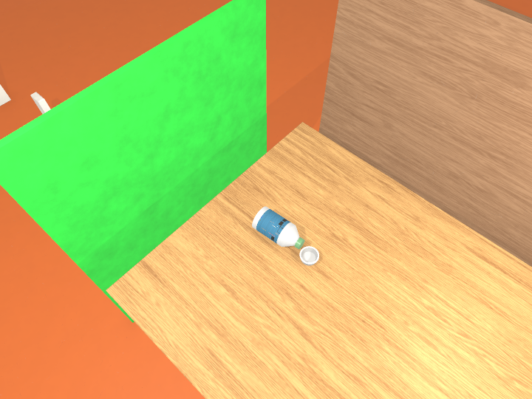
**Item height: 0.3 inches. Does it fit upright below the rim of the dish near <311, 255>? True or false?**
true

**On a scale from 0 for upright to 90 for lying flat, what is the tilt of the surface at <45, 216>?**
0°

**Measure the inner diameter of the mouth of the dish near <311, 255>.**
1.7 inches

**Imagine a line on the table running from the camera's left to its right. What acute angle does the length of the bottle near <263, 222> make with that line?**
37°

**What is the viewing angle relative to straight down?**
33°

